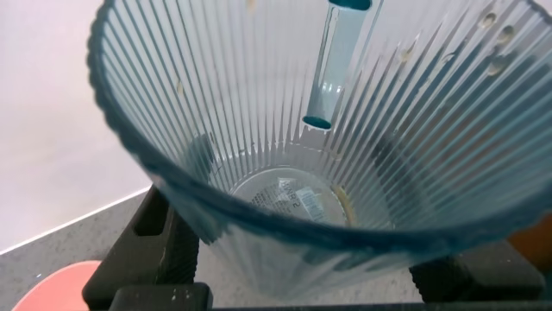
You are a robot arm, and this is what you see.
closer one? the point at [45, 230] / the point at [26, 165]
Answer: point at [26, 165]
The point at [56, 154] or the point at [51, 239], which one's closer?
Answer: point at [56, 154]
Quick check: how far is the point at [42, 216] from the point at [51, 239], in millimetres?
Answer: 41
How far away from the viewer does the point at [42, 216] sit, in millimetres?
Answer: 375
Which is nearer in depth, the point at [72, 185] or the point at [128, 250]?
Answer: point at [128, 250]
